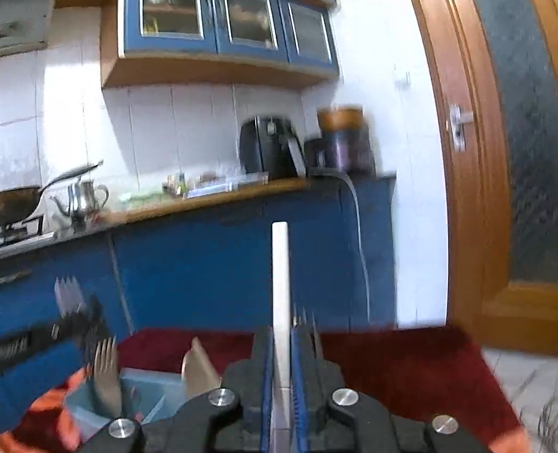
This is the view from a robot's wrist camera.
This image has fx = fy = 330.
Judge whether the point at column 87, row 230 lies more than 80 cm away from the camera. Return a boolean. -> False
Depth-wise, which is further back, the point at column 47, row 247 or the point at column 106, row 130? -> The point at column 106, row 130.
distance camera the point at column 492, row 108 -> 99.3 cm.
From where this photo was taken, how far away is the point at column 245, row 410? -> 7.8 cm.
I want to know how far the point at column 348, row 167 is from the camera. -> 139.6 cm.
